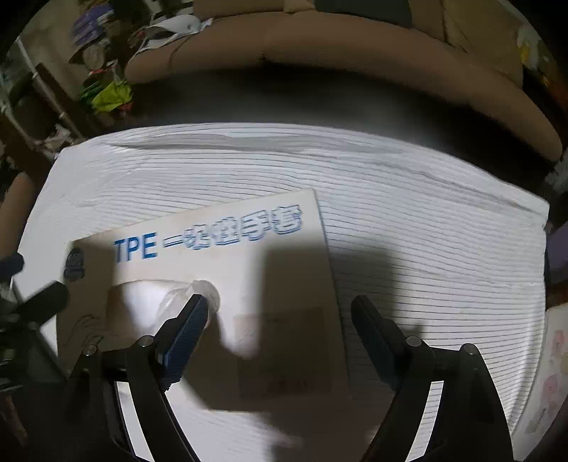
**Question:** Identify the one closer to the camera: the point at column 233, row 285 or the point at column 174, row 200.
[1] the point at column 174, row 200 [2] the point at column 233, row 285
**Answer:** 2

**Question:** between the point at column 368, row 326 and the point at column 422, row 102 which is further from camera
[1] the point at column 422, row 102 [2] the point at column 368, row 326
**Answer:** 1

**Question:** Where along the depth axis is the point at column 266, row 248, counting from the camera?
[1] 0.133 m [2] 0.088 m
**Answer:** 1

